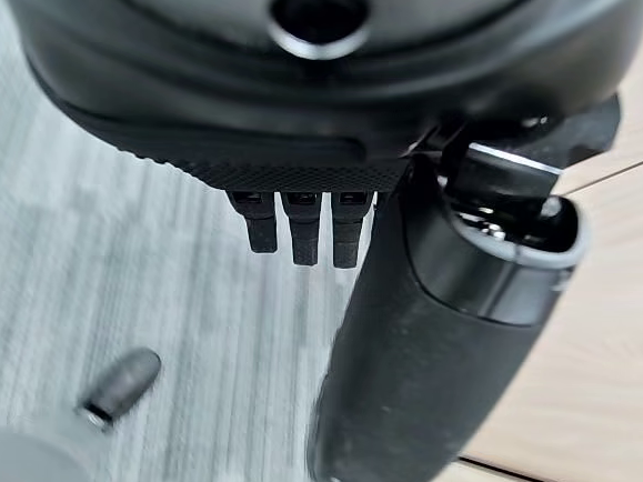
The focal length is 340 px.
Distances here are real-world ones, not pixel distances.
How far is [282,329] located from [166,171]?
38.2 centimetres

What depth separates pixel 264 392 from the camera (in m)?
0.64

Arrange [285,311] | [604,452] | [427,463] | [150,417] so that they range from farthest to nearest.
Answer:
[285,311], [150,417], [604,452], [427,463]

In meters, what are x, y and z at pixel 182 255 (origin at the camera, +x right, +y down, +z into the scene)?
(-0.258, 0.029, 0.640)

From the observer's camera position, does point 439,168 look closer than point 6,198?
Yes

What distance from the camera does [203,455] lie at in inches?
22.60

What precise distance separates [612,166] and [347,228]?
525 mm

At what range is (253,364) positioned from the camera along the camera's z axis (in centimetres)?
64.2

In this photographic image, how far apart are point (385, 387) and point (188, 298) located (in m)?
0.62

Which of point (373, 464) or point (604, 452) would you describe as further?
point (604, 452)

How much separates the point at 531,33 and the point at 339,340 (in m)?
0.06

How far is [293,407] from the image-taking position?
65.5 centimetres

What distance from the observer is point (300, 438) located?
2.122ft

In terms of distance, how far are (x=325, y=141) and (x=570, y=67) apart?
0.04 meters

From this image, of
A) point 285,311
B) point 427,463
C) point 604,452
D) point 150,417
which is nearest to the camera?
point 427,463

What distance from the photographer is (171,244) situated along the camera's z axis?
0.64m

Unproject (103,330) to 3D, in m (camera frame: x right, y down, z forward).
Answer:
(-0.354, 0.146, 0.563)

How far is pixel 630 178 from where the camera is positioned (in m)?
0.45

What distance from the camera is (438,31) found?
0.04 meters

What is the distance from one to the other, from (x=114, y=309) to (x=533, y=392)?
68.8 cm

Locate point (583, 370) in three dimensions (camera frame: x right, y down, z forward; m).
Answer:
(0.364, 0.180, 0.452)

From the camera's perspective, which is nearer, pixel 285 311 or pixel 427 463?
pixel 427 463

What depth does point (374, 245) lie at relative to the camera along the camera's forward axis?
0.06 metres
